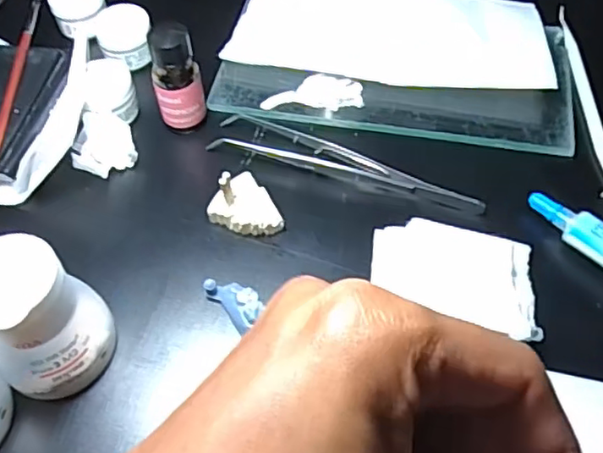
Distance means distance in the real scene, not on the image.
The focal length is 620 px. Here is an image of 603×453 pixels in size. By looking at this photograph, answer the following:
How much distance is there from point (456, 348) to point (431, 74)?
249 mm

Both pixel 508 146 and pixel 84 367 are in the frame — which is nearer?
pixel 84 367

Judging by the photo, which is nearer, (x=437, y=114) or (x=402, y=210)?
(x=402, y=210)

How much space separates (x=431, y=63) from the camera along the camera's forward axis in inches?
14.42

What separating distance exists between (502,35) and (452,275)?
167 millimetres

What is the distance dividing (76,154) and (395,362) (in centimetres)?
23.6

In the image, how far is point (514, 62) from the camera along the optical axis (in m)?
0.36

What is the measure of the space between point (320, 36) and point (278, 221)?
0.14 metres

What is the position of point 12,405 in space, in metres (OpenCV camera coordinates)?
(-0.123, 0.076, 0.259)

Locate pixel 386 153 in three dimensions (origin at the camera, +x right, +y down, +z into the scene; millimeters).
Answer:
(44, -39, 330)

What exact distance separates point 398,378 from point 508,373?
31 mm

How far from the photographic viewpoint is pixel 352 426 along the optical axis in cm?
13.2

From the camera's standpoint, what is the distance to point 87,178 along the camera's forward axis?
324 millimetres

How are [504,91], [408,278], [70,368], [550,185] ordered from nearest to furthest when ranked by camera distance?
[70,368], [408,278], [550,185], [504,91]

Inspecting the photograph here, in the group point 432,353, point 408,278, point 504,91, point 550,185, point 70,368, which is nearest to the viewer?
point 432,353

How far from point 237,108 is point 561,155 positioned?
17.6 cm

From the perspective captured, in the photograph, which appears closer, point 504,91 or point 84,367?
point 84,367

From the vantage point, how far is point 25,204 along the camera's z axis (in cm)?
32.4

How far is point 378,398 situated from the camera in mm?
135

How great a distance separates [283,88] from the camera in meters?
0.36

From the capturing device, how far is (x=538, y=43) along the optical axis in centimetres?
36.4

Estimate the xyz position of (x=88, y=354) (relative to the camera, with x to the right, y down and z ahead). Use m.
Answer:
(-0.089, 0.053, 0.256)

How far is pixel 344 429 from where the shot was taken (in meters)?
0.13
